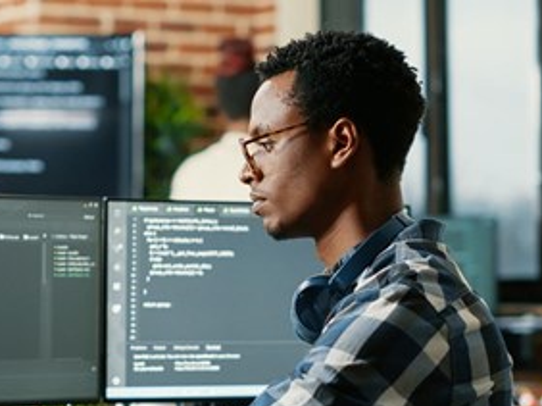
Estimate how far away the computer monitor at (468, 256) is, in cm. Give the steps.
Edges: (489, 216), (490, 310)
Actual size ≈ 31.2 cm
Apparent size = √((490 - 489)² + (310 - 216)²) = 94 px
Focal length ≈ 1830 px
Distance from the camera = focal length × actual size / apparent size = 1830 × 31.2 / 94 = 607.4 cm
